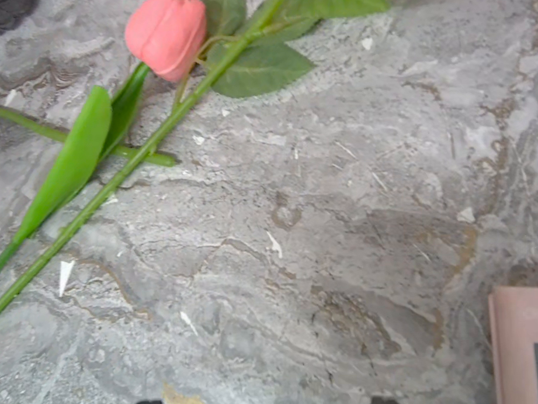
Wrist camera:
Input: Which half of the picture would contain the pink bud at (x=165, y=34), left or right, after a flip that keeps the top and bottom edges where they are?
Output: Right
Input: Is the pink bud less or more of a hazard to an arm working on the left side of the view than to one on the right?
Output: More
